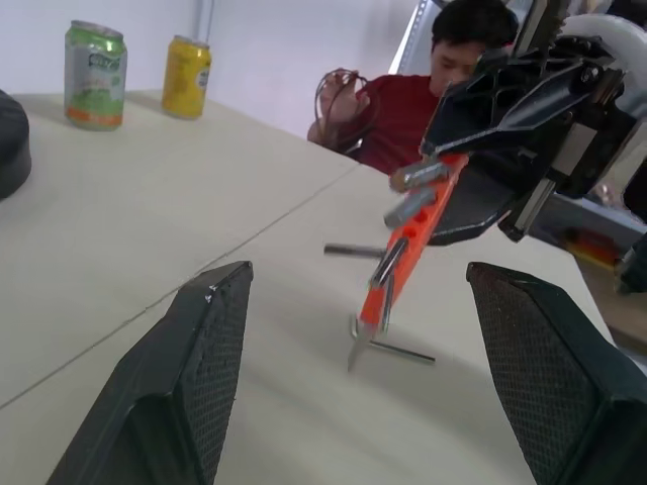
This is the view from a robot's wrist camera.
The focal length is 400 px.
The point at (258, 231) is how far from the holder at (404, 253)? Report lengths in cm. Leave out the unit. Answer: 29.2
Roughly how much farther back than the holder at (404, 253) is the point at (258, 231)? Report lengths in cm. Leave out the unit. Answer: 27.9
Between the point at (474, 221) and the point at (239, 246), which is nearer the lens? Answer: point at (474, 221)
